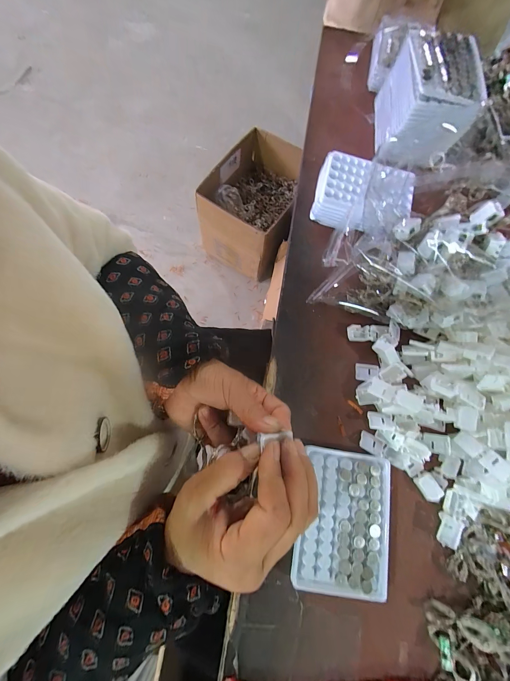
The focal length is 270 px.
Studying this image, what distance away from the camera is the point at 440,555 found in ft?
0.981

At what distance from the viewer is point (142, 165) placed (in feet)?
4.263

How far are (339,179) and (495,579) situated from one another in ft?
1.593

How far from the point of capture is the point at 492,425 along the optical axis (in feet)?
0.999

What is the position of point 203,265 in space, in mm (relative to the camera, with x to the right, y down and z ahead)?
(-219, -321, 1174)

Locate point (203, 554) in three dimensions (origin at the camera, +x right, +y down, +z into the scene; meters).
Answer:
(-0.034, 0.139, 0.178)

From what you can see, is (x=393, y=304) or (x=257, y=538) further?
(x=393, y=304)

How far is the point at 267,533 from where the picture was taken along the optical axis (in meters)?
0.166

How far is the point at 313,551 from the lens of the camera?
0.277m

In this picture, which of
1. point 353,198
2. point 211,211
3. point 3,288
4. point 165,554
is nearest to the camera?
point 3,288

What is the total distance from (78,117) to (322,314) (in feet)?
5.589

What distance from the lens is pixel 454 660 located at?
0.263 m

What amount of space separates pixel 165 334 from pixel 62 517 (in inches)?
5.75

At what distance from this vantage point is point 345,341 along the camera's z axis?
35.4 centimetres

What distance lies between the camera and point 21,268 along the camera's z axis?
15.7cm

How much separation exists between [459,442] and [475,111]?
0.416m

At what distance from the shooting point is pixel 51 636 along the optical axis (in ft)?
0.644

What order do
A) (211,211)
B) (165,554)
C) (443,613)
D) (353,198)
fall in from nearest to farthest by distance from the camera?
(165,554)
(443,613)
(353,198)
(211,211)

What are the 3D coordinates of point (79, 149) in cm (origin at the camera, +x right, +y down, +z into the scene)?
(-79.2, -86.2, 123.3)

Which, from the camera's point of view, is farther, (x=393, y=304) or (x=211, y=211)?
(x=211, y=211)

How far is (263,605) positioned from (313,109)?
2.453 feet

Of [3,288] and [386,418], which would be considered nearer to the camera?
[3,288]

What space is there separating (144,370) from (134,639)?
0.189m
